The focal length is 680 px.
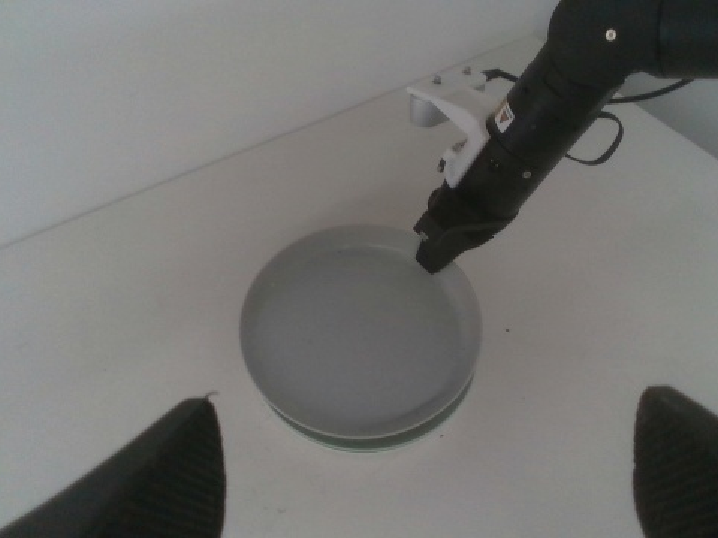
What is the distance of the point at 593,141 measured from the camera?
756 millimetres

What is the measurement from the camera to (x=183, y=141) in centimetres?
69.9

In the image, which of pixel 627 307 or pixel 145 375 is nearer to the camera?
pixel 145 375

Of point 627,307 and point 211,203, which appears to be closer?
point 627,307

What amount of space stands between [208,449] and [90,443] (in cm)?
47.3

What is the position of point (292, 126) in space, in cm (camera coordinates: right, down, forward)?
(-7.4, -16.0, 76.9)

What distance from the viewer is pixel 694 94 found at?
34.44 inches

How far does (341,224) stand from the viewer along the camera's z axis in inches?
26.80

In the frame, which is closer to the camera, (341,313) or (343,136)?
(341,313)

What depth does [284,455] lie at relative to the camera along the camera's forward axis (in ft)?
1.733

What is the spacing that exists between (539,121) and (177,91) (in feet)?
1.262

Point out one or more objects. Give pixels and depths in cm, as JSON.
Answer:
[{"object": "white bracket-like fixture", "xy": [449, 103], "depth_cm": 46.3}, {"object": "pale grey bowl", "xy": [353, 329], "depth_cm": 57.7}]

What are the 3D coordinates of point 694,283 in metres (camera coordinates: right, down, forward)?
(0.322, 0.014, 0.629)

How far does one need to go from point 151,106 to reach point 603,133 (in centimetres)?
48.8

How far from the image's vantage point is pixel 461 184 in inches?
18.45

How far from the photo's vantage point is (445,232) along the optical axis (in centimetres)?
47.3

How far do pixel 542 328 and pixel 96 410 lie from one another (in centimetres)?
37.8

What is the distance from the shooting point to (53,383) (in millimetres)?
571
